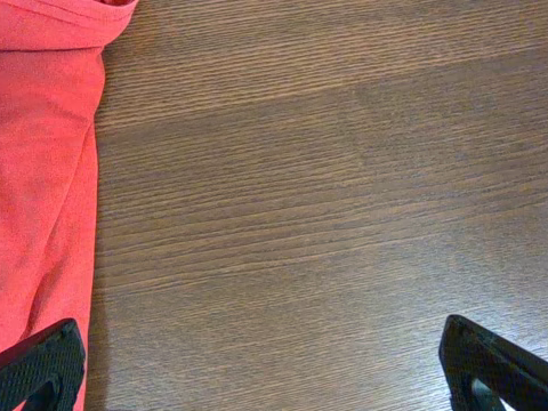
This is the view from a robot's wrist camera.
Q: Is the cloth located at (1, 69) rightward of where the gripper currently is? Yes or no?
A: No
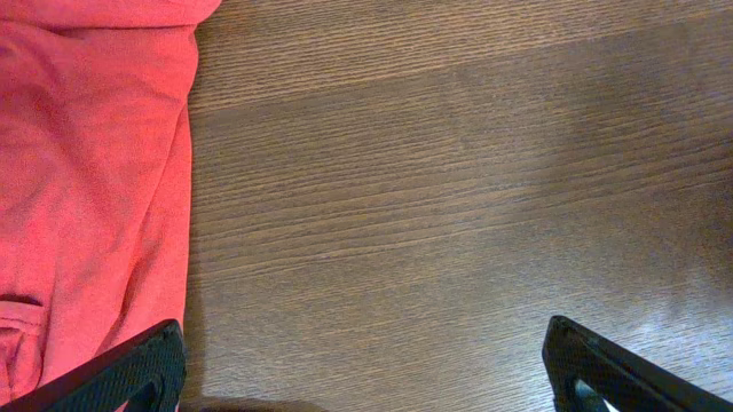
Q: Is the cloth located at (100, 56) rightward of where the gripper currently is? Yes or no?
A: No
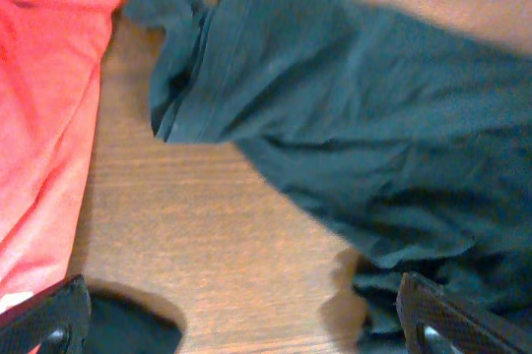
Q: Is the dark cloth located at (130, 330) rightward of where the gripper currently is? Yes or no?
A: No
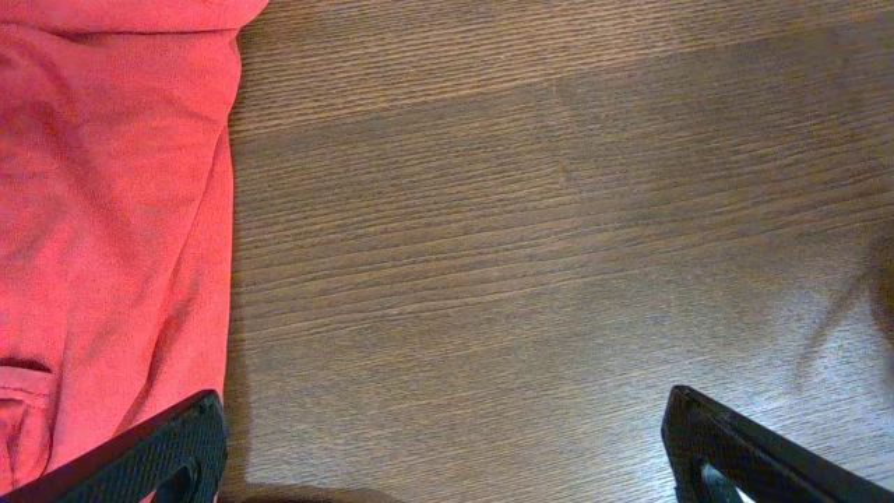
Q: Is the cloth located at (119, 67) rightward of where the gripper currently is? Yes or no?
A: No
